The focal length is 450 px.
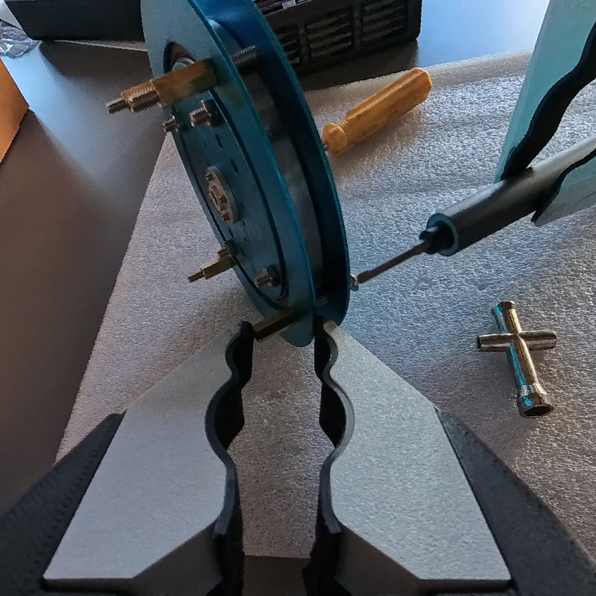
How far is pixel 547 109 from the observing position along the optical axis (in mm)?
170

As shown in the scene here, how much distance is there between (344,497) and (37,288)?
0.238m

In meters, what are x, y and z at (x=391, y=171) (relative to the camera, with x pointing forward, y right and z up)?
(0.250, 0.049, 0.063)

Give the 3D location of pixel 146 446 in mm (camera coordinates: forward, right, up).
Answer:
(82, -29, -29)

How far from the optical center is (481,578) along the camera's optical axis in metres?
0.059

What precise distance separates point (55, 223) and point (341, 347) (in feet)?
0.791

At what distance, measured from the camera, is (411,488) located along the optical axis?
0.241 ft

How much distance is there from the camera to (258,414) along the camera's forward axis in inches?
6.79

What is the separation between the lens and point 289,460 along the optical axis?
158mm

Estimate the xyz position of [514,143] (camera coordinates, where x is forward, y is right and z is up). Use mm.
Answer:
(179, 81, 55)

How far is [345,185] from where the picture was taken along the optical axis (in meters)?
0.249

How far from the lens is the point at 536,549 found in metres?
0.063

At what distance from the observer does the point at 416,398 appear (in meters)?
0.097

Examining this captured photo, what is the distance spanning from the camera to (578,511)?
0.131m
